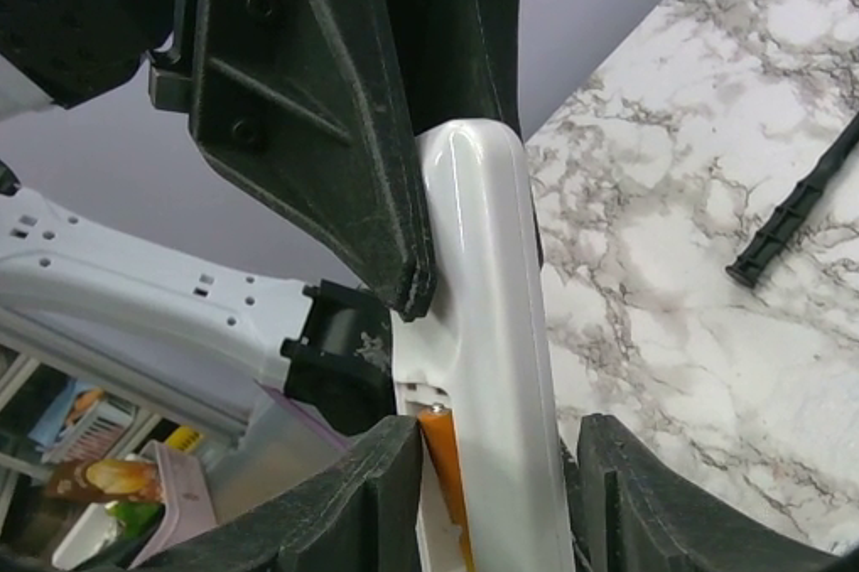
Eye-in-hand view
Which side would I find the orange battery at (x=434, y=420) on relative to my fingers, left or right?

Going by the photo, left.

